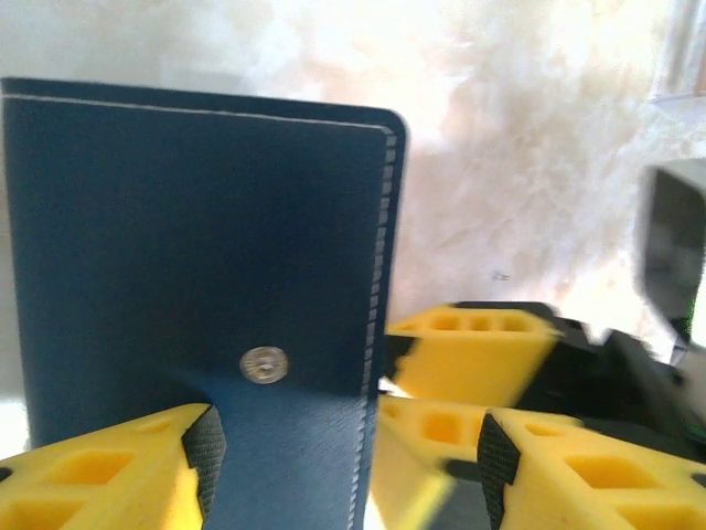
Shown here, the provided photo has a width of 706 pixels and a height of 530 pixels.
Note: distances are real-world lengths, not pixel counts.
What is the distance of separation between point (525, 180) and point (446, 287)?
7.4 centimetres

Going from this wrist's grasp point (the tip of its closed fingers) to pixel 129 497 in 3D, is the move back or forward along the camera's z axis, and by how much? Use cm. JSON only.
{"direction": "back", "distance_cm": 3.5}

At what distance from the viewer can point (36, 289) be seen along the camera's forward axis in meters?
0.078

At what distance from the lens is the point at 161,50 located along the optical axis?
102mm

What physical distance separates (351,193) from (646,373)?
0.369 ft

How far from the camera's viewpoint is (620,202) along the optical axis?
0.313 m

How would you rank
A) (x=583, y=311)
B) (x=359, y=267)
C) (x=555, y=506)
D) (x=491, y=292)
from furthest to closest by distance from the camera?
1. (x=583, y=311)
2. (x=491, y=292)
3. (x=359, y=267)
4. (x=555, y=506)

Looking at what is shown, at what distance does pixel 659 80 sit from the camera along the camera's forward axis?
30.5cm

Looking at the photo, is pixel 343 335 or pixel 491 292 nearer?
pixel 343 335

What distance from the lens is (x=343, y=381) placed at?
3.71 inches

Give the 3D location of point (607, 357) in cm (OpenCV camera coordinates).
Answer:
(8.7, 2.9, 14.3)

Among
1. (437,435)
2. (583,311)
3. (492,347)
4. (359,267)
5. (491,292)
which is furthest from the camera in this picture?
(583,311)

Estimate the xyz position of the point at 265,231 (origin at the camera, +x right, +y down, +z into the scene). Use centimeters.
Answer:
(-1.5, -0.7, 8.0)

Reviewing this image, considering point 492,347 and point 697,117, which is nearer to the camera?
point 492,347

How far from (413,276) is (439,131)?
5.9 centimetres

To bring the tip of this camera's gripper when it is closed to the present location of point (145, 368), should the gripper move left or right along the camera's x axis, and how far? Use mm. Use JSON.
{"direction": "left", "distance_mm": 40}

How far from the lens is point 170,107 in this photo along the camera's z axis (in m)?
0.071

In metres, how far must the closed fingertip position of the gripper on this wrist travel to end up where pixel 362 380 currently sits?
0.010

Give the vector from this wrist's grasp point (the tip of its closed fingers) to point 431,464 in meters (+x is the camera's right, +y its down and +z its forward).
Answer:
(0.019, 0.011, 0.007)

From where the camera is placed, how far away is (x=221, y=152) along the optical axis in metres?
0.075

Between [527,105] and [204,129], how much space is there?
18.3cm

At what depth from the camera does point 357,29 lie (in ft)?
0.446

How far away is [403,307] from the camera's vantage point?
0.183 m

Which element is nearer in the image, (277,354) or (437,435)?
(277,354)

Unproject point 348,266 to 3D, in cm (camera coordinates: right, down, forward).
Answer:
(0.0, 0.0, 8.5)

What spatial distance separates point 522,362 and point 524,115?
124mm

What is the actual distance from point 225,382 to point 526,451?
5.8 centimetres
